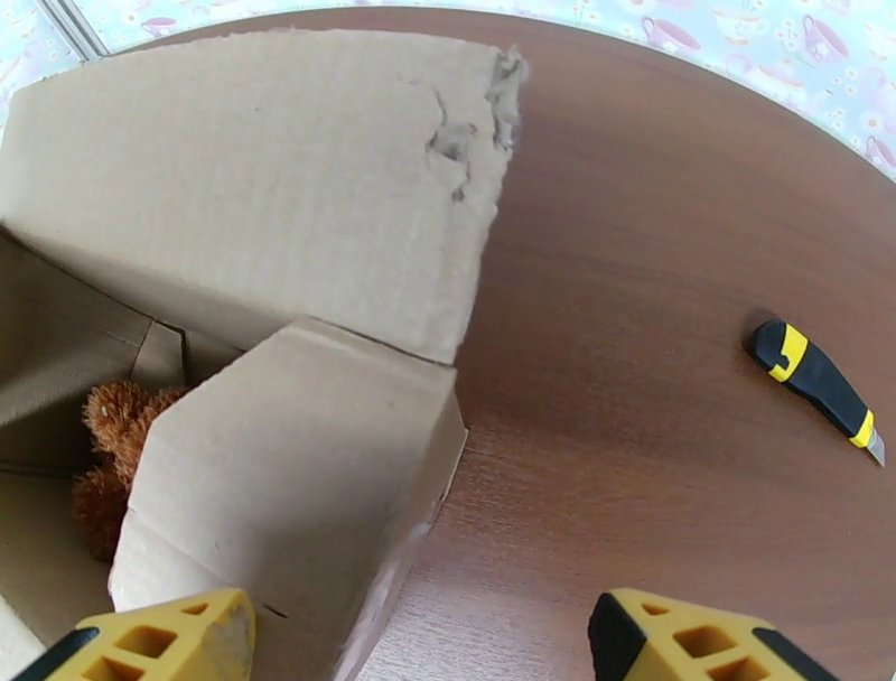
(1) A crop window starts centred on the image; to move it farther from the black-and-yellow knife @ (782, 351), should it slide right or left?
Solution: left
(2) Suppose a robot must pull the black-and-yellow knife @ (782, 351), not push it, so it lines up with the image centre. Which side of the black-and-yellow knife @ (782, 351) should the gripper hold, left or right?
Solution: left
